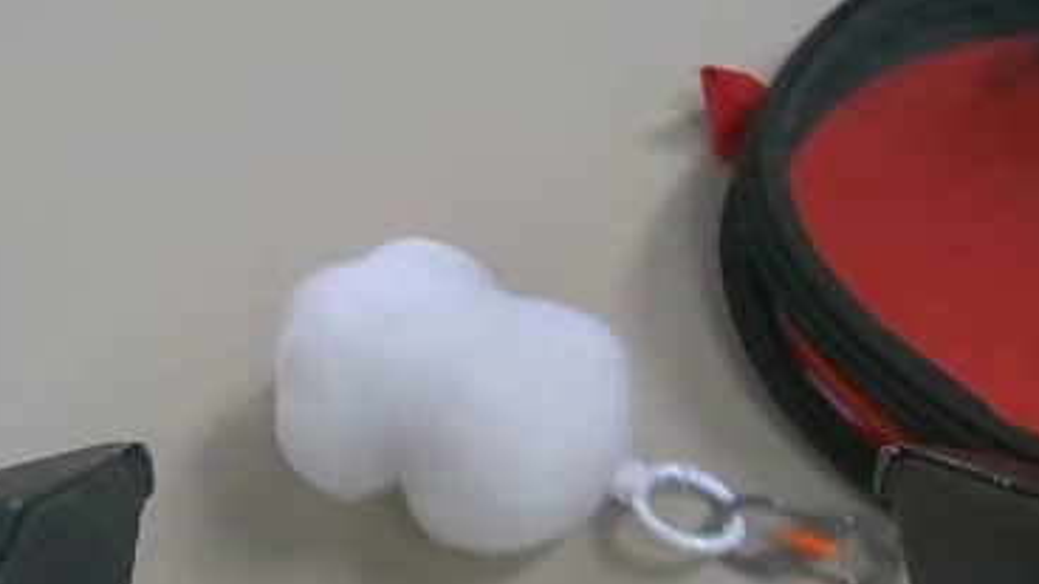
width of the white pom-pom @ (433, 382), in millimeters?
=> 42 millimeters
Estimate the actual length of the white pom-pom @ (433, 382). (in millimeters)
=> 65 millimeters
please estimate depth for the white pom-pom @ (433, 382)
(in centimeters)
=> 19.1 centimeters
